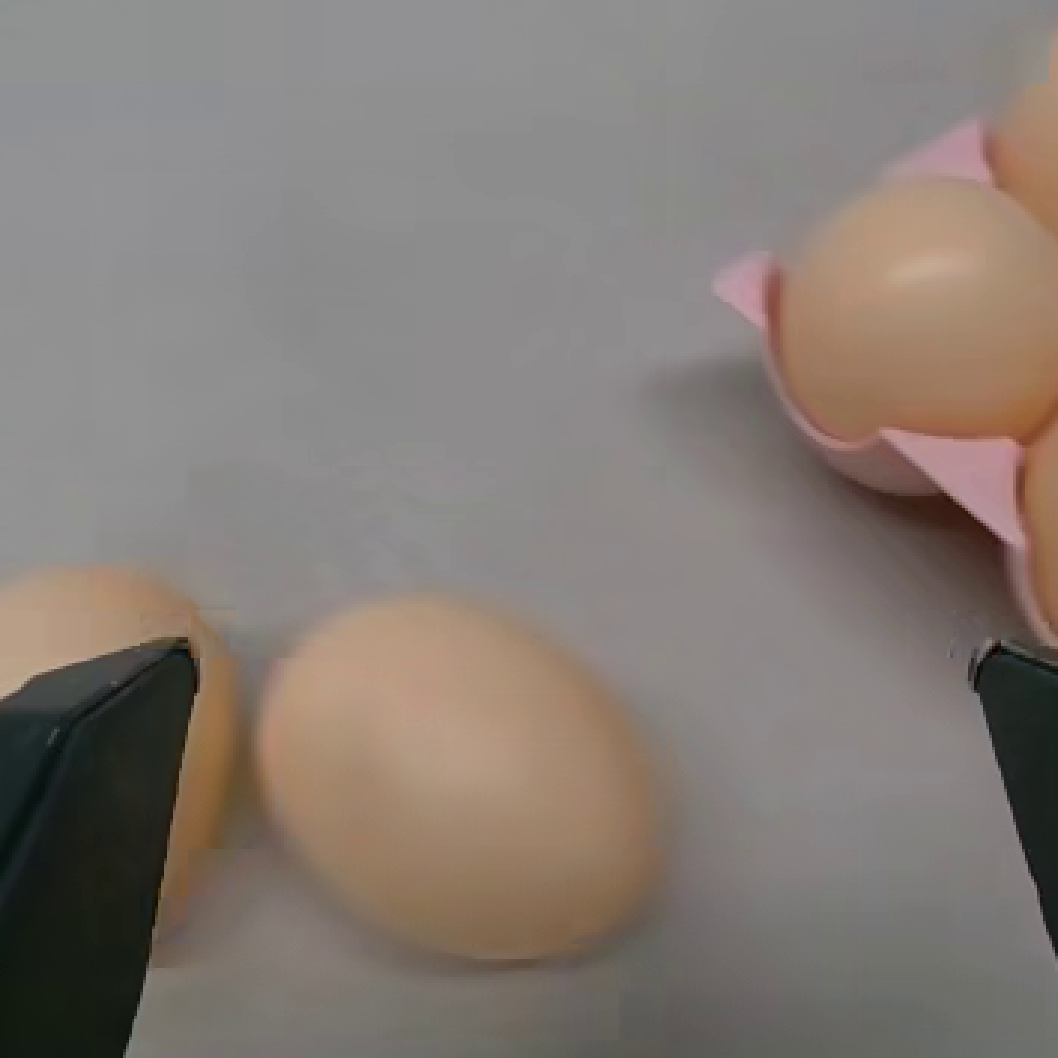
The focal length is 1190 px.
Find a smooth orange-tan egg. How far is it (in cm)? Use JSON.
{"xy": [458, 781], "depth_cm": 12.2}
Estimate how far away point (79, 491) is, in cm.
18.1
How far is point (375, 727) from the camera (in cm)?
12.6
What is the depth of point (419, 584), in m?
0.172
